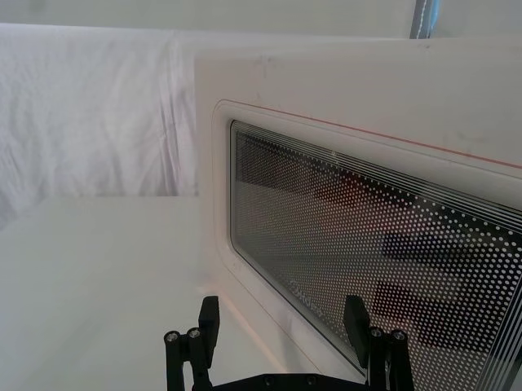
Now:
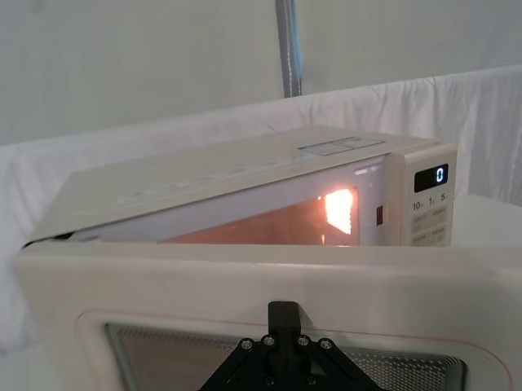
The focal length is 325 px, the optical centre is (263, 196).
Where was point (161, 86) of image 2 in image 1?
[292, 16]
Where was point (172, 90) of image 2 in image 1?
[300, 21]
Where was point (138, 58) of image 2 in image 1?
out of view
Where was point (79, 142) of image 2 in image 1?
[219, 39]
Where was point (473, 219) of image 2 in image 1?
out of view
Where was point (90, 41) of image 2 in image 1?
out of view
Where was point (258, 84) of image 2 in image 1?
[384, 31]
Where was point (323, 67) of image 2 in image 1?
[459, 25]
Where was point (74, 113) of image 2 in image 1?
[212, 27]
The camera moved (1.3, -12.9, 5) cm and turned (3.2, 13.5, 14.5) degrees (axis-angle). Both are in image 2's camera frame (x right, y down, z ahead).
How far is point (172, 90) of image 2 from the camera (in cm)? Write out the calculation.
Same point in image 1: (300, 21)
Lens distortion: small
With the camera's turn undone = (300, 21) rotated by (-3.2, -13.5, -14.5) degrees = (181, 47)
Shift in y = 47 - 90 = -43 px
Pixels from centre = 47 - 196 = -149 px
Depth = (focal length × move down - pixels from centre × move ahead) / shift = (325 × (-12.9) - (-149) × 5) / (-43) = (-4192.5 - (-745)) / (-43) = -3447.5 / (-43) = 80.2 cm
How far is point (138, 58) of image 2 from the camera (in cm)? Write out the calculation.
Same point in image 1: out of view, so can't triangulate
Depth ≈ 74.9 cm
